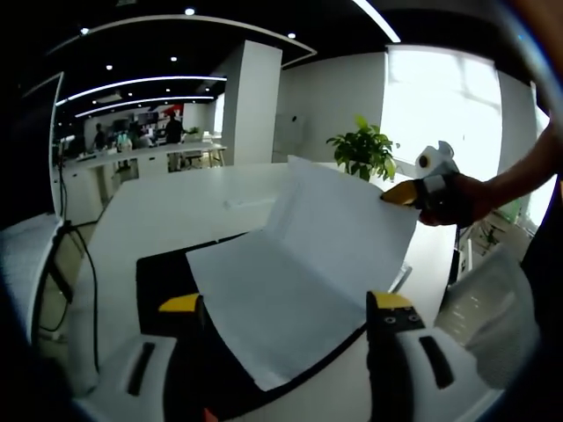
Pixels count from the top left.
What is the depth value of the point at (306, 150)?
(A) 3.34 m
(B) 6.31 m
-> (A) 3.34 m
What depth does the camera see the point at (182, 149) at?
(A) 8.81 m
(B) 4.29 m
(C) 2.09 m
-> (C) 2.09 m
Tell me how far into the scene the point at (407, 142) sits, measured from the camera.
(A) 10.25 m
(B) 1.95 m
(C) 3.39 m
(D) 5.89 m
-> (B) 1.95 m
what is distance of the point at (198, 202) to the camera
(A) 1.14 m
(B) 0.27 m
(C) 0.56 m
-> (C) 0.56 m
I want the one farther from the camera, the point at (182, 184) or the point at (281, 76).
(A) the point at (182, 184)
(B) the point at (281, 76)
-> (B) the point at (281, 76)
